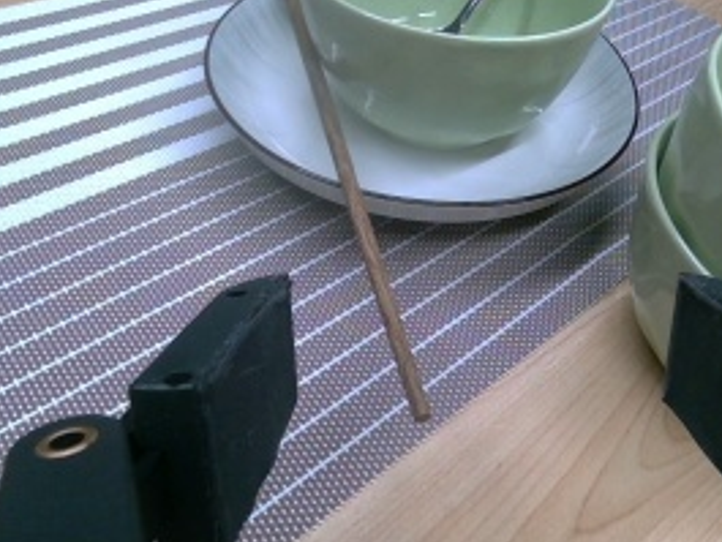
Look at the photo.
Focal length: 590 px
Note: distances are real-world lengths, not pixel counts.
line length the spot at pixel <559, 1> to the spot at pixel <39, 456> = 25.7 cm
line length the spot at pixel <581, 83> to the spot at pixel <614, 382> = 14.9 cm
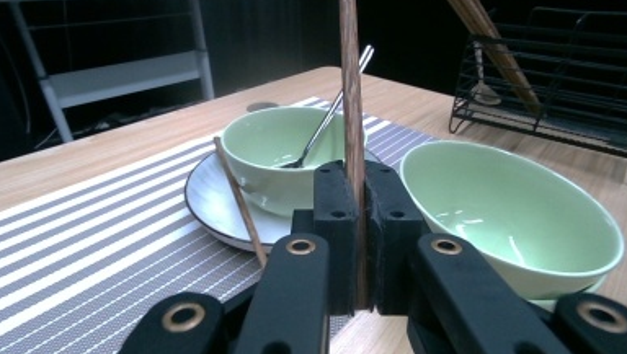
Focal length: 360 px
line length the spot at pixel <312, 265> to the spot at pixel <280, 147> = 28.7 cm
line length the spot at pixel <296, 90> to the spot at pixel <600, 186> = 43.8 cm
